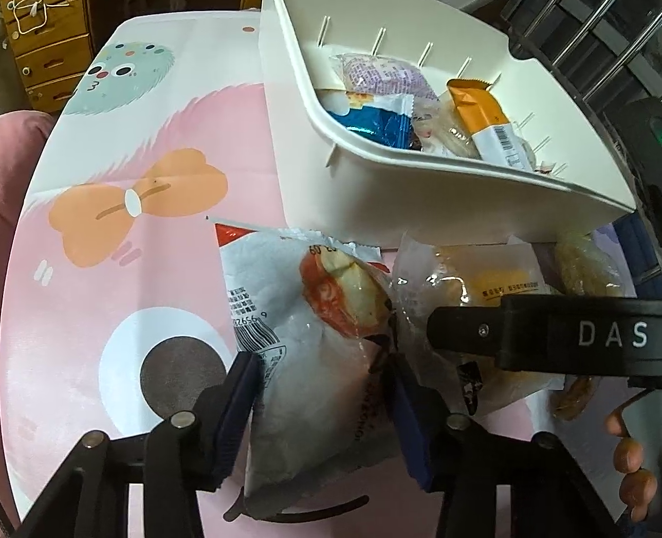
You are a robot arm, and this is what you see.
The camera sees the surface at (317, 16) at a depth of 22.7 centimeters.
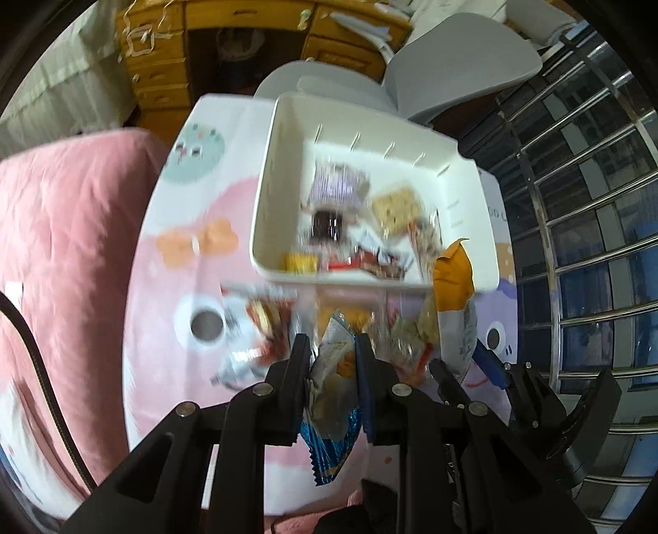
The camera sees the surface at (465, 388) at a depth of 34.7 centimeters.
